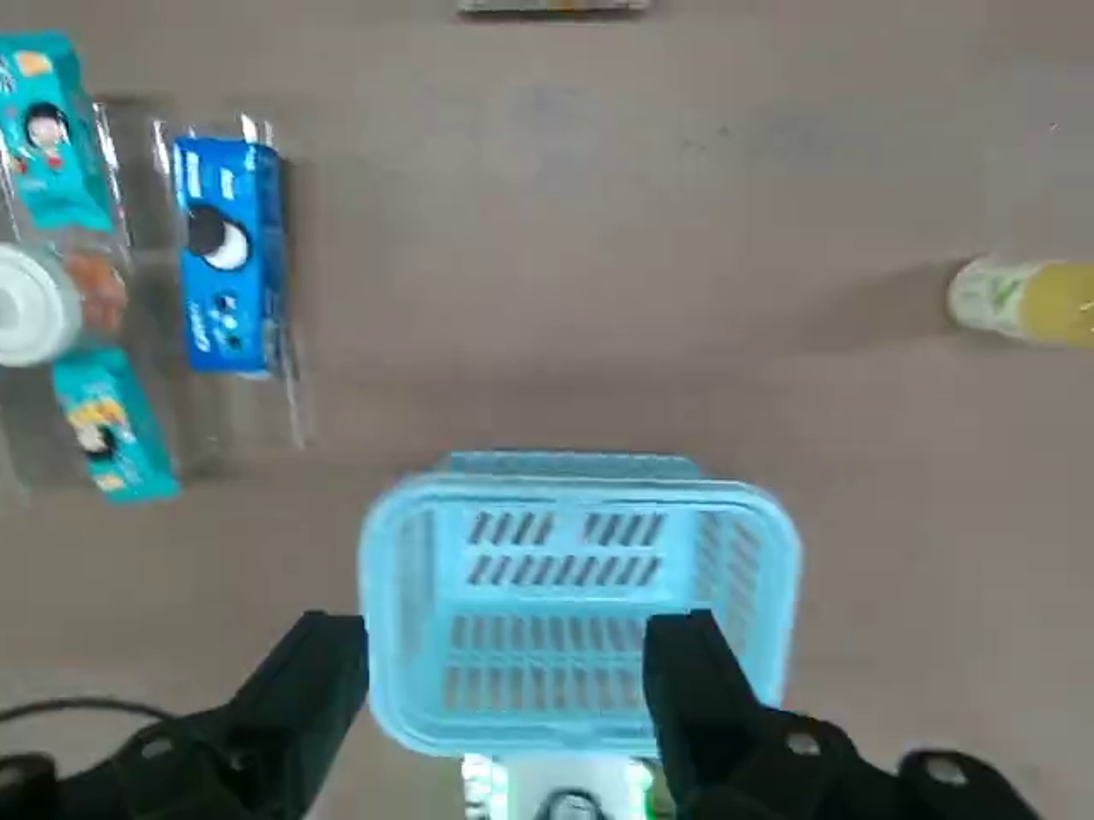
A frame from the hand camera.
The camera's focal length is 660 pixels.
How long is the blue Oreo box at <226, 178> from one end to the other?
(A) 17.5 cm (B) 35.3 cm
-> A
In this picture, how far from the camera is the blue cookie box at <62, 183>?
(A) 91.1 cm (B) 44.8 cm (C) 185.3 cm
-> B
